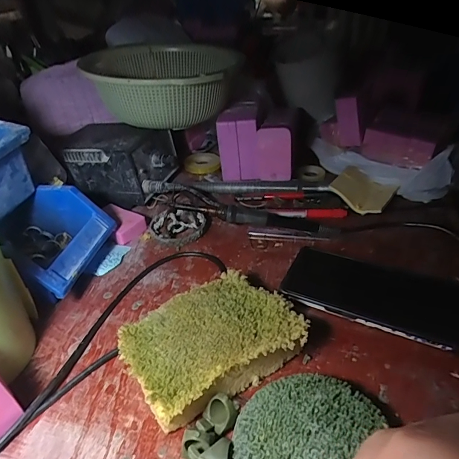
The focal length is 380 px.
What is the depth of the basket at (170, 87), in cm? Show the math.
Endpoints: (77, 65), (243, 62)
True span ~ 24.1 cm
Span in pixels = sqrt((243 - 77)**2 + (65 - 62)**2) = 166 px
Depth = focal length * true span / span in pixels = 380 * 24.1 / 166 = 55.2 cm
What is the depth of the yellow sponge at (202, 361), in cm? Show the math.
Endpoints: (147, 404), (302, 315)
True span ~ 14.7 cm
Span in pixels = sqrt((302 - 147)**2 + (404 - 315)**2) = 179 px
Depth = focal length * true span / span in pixels = 380 * 14.7 / 179 = 31.2 cm
